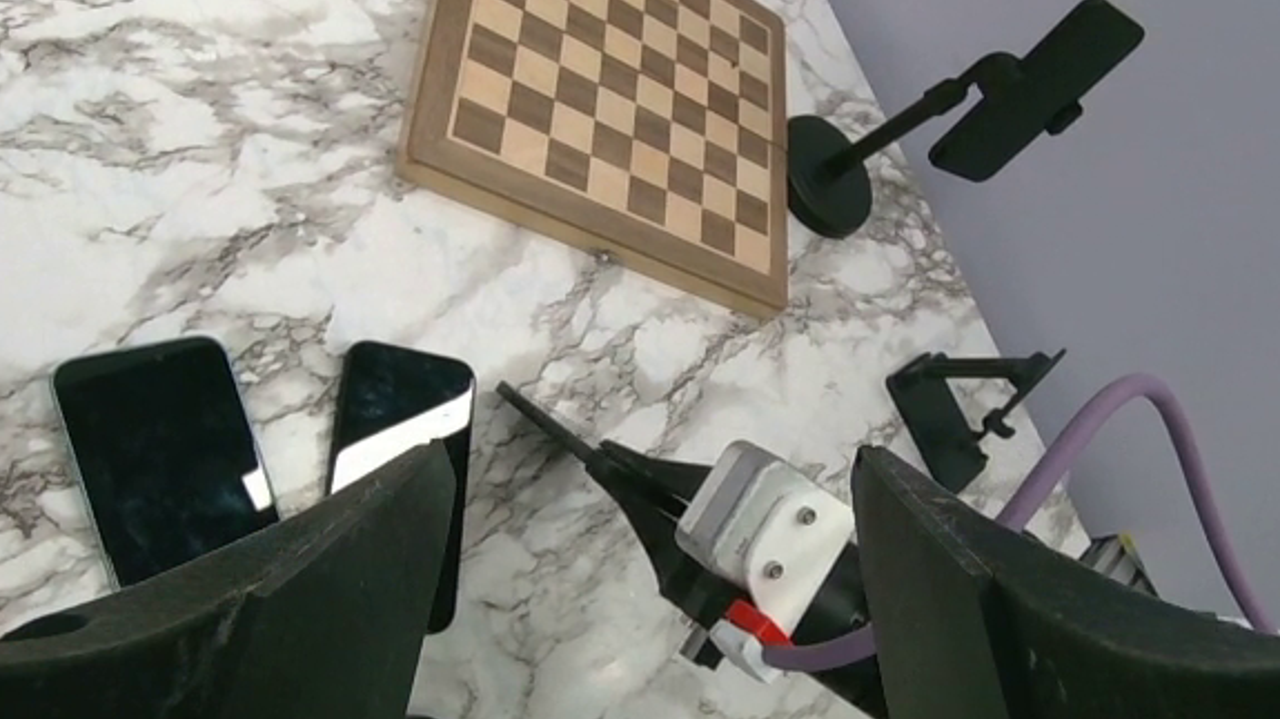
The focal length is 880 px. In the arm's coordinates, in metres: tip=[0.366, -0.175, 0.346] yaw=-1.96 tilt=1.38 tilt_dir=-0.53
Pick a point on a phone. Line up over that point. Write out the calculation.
Phone: at (170, 468)
Going straight down, the gripper lands at: (241, 659)
Error right in the picture ≈ -0.048 m
Error up in the picture ≈ 0.075 m
Picture right, in the arm's axes = (cos(yaw), sin(yaw)) = (cos(-1.96), sin(-1.96)) = (-0.379, -0.925)
Picture up, in the arm's axes = (-sin(yaw), cos(yaw)) = (0.925, -0.379)
Move = error right * picture right + error up * picture up = -0.048 * (-0.379, -0.925) + 0.075 * (0.925, -0.379) = (0.088, 0.016) m
New position = tip + move = (0.366, -0.175) + (0.088, 0.016) = (0.454, -0.159) m
Distance to move = sqrt(0.088^2 + 0.016^2) = 0.089 m
Lined up before the move (within 0.02 m)? 0.089 >= 0.02, so no
